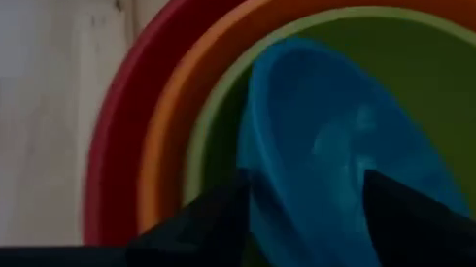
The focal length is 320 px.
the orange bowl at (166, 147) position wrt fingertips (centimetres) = left by 6.2, then up by 0.2, then forward by 2.9
